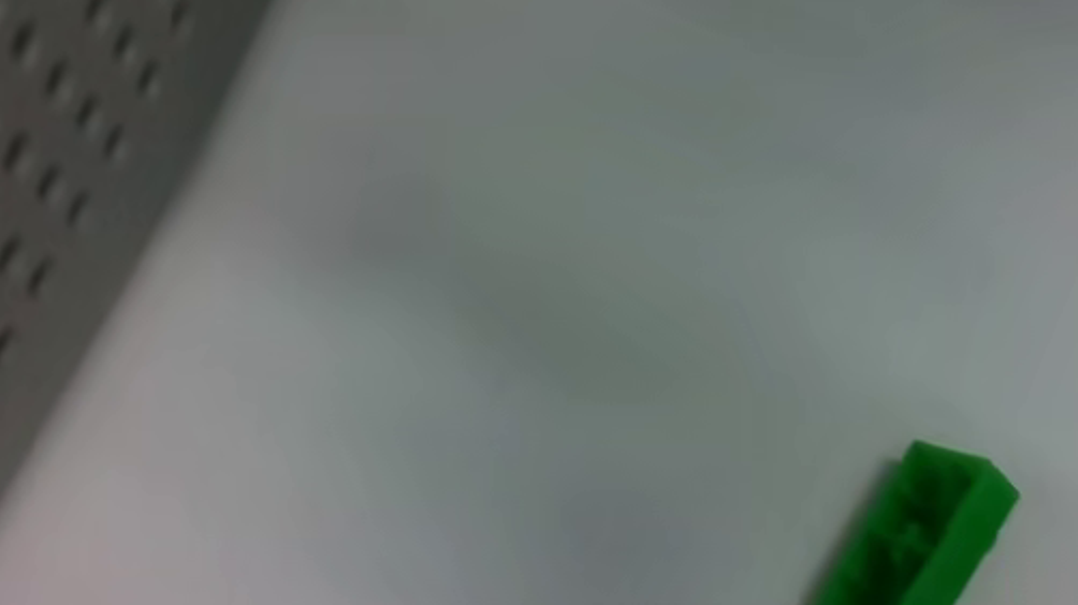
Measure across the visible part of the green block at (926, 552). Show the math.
Physical size ≈ 2.0 cm
Endpoints: (857, 511), (969, 578)
Size in pixels = √((969 − 857)² + (578 − 511)²) = 131 px
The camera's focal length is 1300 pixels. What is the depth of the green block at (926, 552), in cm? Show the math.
Distance = focal length × physical size / size in pixels = 1300 × 2.0 / 131 = 19.8 cm
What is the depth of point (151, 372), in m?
0.21
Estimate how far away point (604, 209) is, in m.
0.21
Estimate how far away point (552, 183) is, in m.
0.21
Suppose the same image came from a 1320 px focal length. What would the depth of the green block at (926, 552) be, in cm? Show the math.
Distance = focal length × physical size / size in pixels = 1320 × 2.0 / 131 = 20.2 cm
